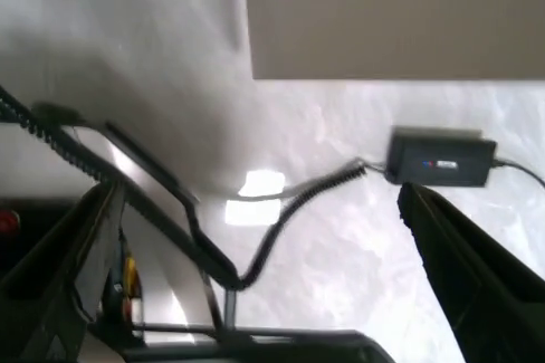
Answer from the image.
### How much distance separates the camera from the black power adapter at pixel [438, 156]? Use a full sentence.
The black power adapter at pixel [438, 156] lies at roughly 70.4 centimeters from the camera.

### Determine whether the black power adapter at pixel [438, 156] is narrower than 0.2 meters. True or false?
true

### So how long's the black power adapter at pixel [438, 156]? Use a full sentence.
The estimated length of the black power adapter at pixel [438, 156] is 21.2 centimeters.

